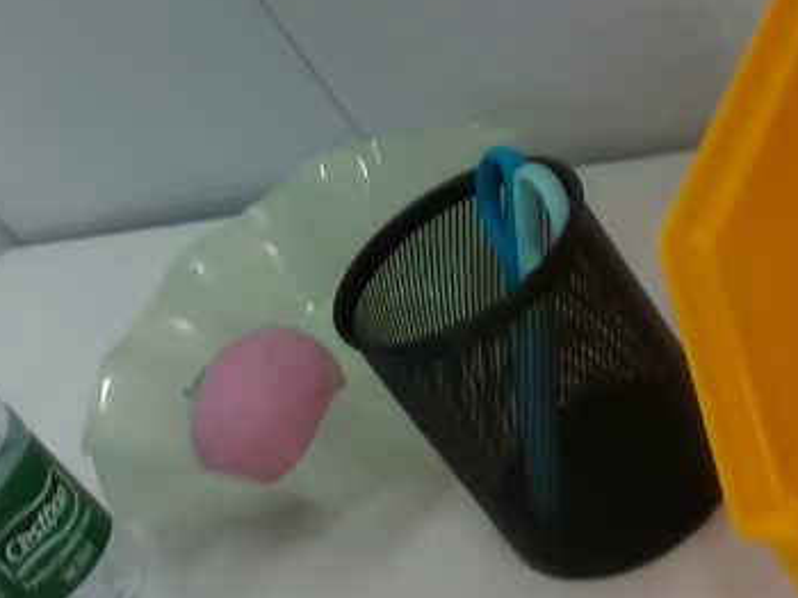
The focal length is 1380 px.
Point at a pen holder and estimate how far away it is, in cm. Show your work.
Position in the image: (548, 391)
Edge pixels: (422, 197), (645, 560)
Apparent span = √((645 − 422)² + (560 − 197)²) = 426 px
Physical span ≈ 12.7 cm
Depth = focal length × physical span ÷ apparent span = 1380 × 12.7 ÷ 426 = 41.1 cm
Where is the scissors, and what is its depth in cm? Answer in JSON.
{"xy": [523, 201], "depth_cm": 39.3}
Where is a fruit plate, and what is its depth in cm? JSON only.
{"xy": [270, 265], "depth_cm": 62.9}
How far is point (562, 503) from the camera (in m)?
0.405
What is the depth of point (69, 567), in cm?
53.1
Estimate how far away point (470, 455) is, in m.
0.403
